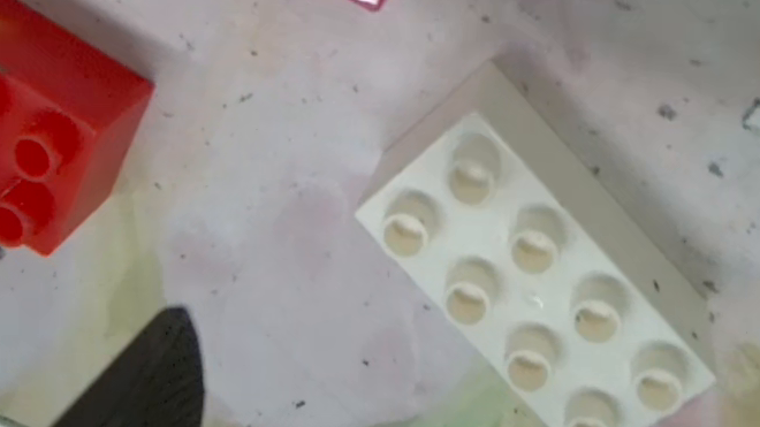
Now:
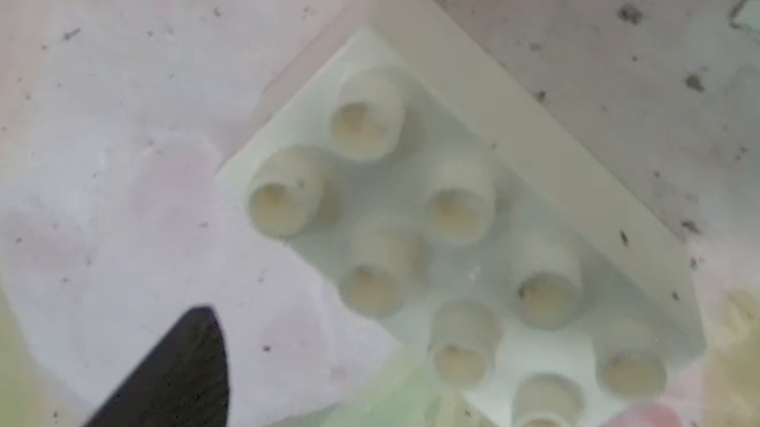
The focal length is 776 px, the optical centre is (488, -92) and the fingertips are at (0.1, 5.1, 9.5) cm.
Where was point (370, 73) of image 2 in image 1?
[475, 142]
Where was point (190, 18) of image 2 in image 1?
[335, 92]
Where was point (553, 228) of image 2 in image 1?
[601, 270]
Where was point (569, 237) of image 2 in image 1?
[613, 279]
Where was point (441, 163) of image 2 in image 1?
[522, 214]
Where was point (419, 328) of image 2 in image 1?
[498, 343]
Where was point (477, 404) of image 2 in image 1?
[536, 411]
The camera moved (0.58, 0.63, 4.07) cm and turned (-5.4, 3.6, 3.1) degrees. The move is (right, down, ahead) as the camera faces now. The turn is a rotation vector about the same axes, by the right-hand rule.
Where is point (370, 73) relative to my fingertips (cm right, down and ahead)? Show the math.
Same point in image 1: (475, 142)
Lens distortion: small
Without the rotation = (475, 142) rotated by (5.4, -3.6, -3.1) degrees = (437, 66)
Shift in x = 437 − 370 = 67 px
Pixels from centre = 437 − 488 = -51 px
Depth = (focal length × move right − pixels from centre × move ahead) / shift = (776 × 0.58 − (-51) × 4.07) / 67 = (450.08 − (-207.57)) / 67 = 657.65 / 67 = 9.8 cm
Right of the camera ≈ -1.5 cm
Down from the camera ≈ 1.9 cm
Offset = (right, down, depth) − fingertips = (-1.5, 1.9, 9.8) − (0.1, 5.1, 9.5) = (-1.6, -3.2, 0.3) cm
Between the fingers? no
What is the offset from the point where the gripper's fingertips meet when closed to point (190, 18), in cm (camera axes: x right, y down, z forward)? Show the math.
Same point in image 1: (335, 92)
Lens distortion: small
Without the rotation = (335, 92) rotated by (5.4, -3.6, -3.1) degrees = (295, 27)
Shift in x = 295 − 190 = 105 px
Pixels from centre = 295 − 488 = -193 px
Depth = (focal length × move right − pixels from centre × move ahead) / shift = (776 × 0.58 − (-193) × 4.07) / 105 = (450.08 − (-785.51)) / 105 = 1235.59 / 105 = 11.8 cm
Right of the camera = (x − centre x) × depth / focal length = (190 − 488) × 11.8 / 776 = -4.5 cm
Down from the camera = (y − centre y) × depth / focal length = (18 − (-92)) × 11.8 / 776 = 1.7 cm
Offset = (right, down, depth) − fingertips = (-4.5, 1.7, 11.8) − (0.1, 5.1, 9.5) = (-4.6, -3.4, 2.3) cm
Between the fingers? no
